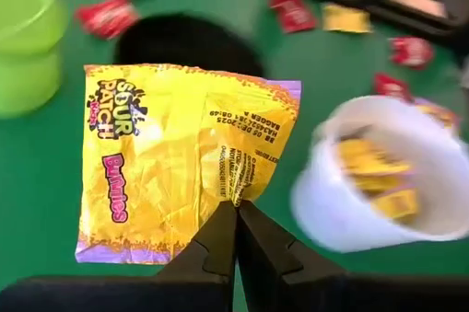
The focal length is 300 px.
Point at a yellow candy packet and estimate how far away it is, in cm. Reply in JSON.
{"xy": [188, 126], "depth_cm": 10.2}
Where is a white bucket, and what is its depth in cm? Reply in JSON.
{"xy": [338, 217], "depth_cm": 26.7}
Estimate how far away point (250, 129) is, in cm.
10.2
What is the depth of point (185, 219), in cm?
10.7
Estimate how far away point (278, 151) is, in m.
0.105
